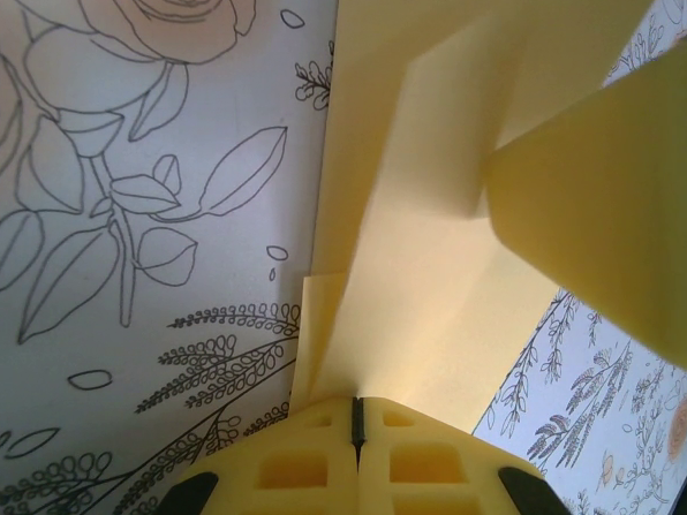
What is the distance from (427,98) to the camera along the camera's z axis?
0.278 feet

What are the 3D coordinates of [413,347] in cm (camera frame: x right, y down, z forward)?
(1.5, 2.0, 9.9)

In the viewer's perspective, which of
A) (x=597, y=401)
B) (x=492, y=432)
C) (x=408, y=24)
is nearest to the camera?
(x=408, y=24)

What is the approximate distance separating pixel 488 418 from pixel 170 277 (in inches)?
4.07

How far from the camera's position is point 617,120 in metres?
0.05

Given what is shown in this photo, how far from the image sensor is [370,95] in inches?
3.29

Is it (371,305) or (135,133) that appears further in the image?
(371,305)

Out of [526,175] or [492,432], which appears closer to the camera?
[526,175]

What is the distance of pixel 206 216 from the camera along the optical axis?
0.236 feet

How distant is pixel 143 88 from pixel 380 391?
0.238 feet

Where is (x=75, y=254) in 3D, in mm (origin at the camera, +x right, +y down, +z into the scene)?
(-37, 0, 61)

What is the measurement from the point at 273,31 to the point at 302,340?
0.181ft

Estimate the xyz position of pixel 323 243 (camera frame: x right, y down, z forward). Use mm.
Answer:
(-4, -3, 86)

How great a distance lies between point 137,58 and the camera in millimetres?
63

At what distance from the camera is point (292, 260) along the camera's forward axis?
8.3cm

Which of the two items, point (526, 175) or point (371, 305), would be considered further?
point (371, 305)

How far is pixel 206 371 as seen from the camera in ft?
0.25

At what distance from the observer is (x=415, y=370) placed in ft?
0.34

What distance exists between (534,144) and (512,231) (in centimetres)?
1.5

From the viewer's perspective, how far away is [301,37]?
0.257ft

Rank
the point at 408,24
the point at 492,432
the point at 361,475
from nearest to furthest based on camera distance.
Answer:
the point at 361,475, the point at 408,24, the point at 492,432

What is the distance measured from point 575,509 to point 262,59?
205 mm

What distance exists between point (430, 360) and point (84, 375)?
70 mm
